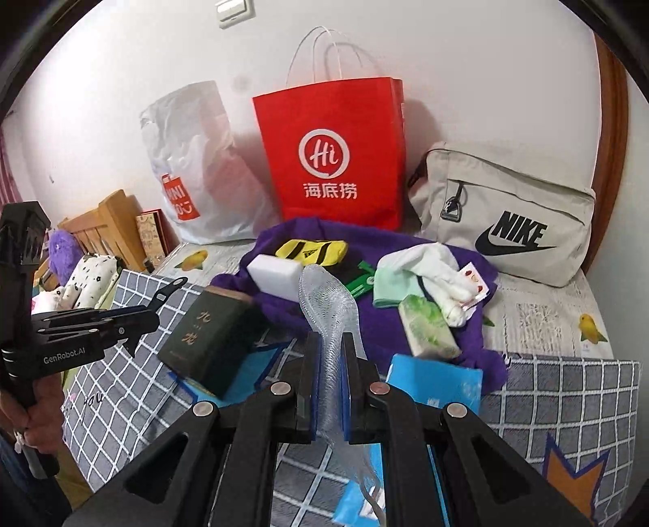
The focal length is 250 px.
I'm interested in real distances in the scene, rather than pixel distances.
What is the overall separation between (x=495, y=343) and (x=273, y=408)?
297 millimetres

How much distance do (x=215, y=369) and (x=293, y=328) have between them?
0.102m

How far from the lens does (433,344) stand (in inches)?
8.59

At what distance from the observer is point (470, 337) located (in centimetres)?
23.6

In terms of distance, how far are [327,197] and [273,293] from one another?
0.189m

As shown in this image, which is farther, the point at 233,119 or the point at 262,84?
the point at 233,119

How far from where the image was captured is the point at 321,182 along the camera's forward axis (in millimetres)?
398

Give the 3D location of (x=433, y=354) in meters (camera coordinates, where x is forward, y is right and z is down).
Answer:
(0.218, 0.100, 0.075)

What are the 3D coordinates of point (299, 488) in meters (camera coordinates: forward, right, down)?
(0.168, -0.028, 0.198)

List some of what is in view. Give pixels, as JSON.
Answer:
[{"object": "clear bubble-wrap bag", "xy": [327, 300]}]

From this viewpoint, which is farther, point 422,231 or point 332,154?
point 422,231

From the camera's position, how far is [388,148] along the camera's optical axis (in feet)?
1.059

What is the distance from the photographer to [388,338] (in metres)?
0.278

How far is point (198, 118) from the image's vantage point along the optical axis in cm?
30.9

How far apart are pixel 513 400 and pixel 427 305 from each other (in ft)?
0.503

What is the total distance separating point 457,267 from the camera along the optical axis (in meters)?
0.309

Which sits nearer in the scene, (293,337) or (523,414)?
(523,414)

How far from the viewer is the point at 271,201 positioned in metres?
0.484
